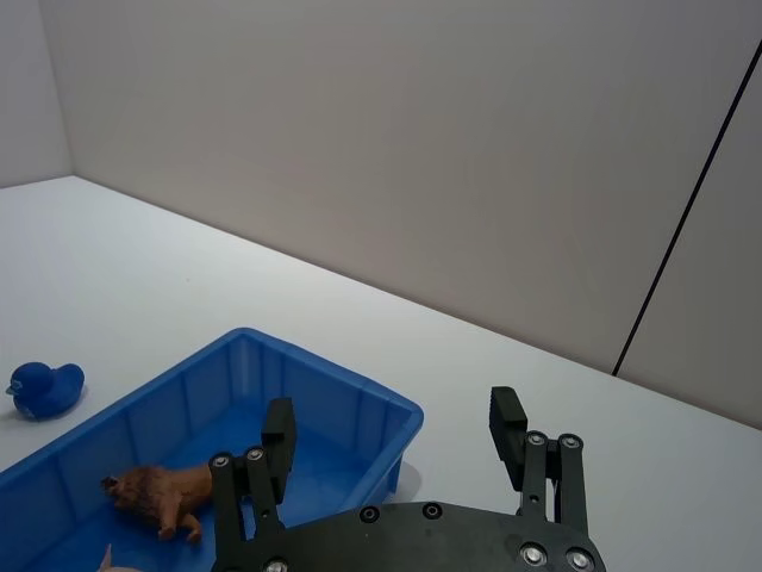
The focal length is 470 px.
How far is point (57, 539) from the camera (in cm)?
29.0
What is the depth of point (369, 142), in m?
0.561
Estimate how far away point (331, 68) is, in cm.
55.0
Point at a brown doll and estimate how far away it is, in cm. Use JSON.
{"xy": [162, 495], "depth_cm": 29.6}
